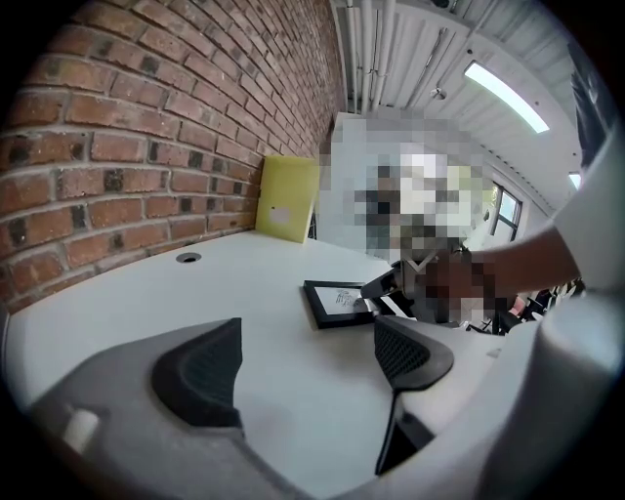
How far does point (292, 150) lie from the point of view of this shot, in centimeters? Approximately 74.3 centimeters
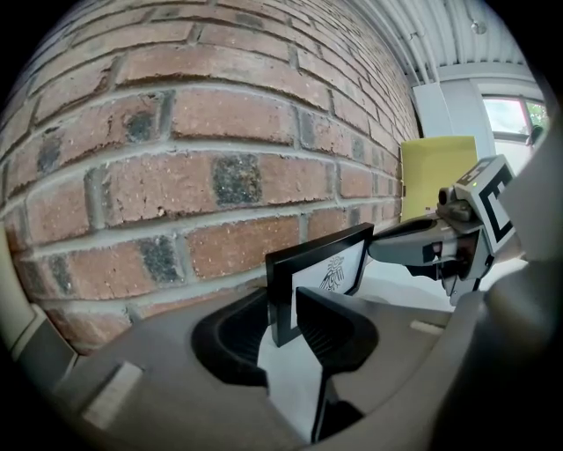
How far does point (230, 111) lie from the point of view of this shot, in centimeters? Approximately 8.6 centimeters
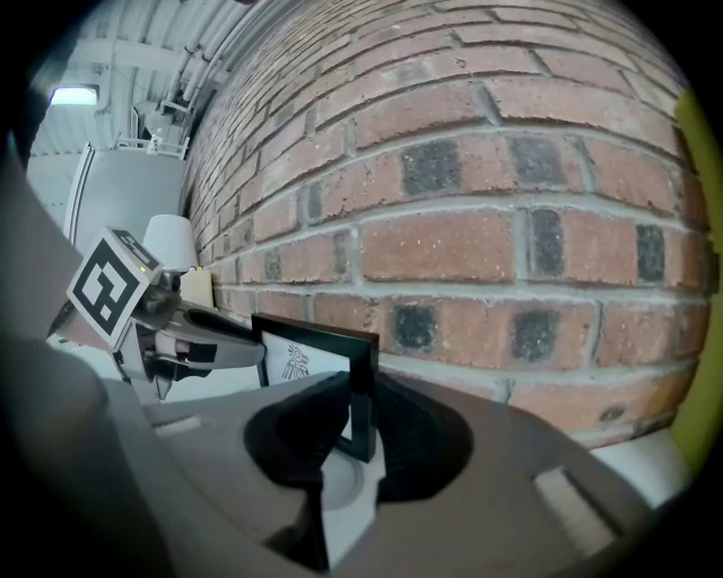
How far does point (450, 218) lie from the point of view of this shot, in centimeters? Approximately 10.0 centimeters
